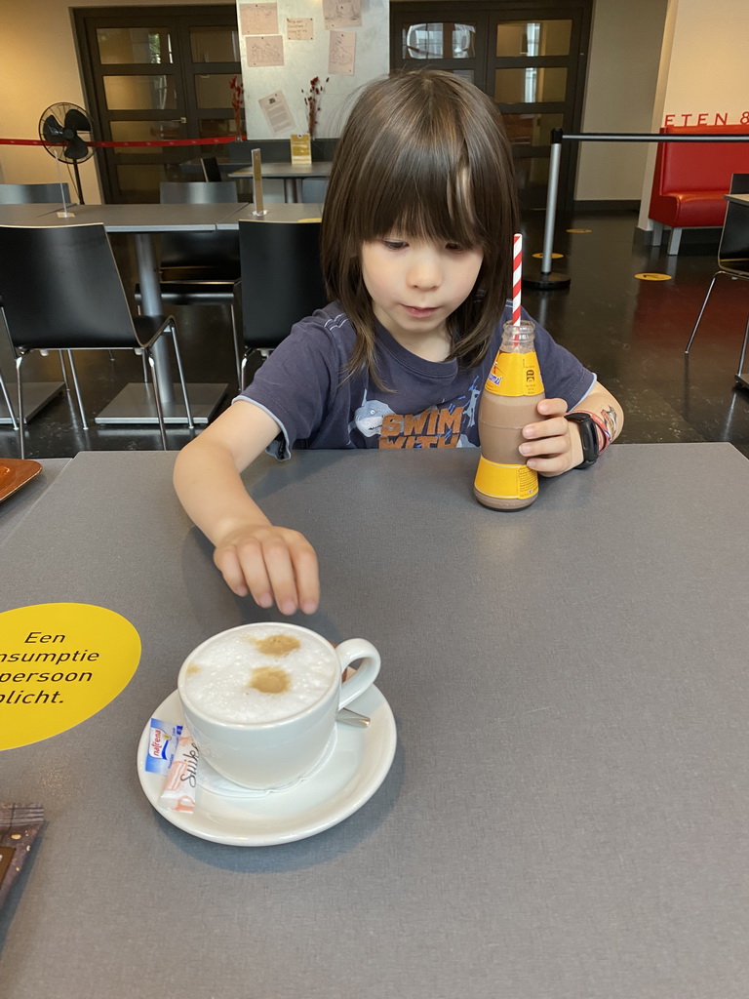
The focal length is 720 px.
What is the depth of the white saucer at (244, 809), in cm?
44.0
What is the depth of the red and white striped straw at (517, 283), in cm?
77.0
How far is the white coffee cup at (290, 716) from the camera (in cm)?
43.5
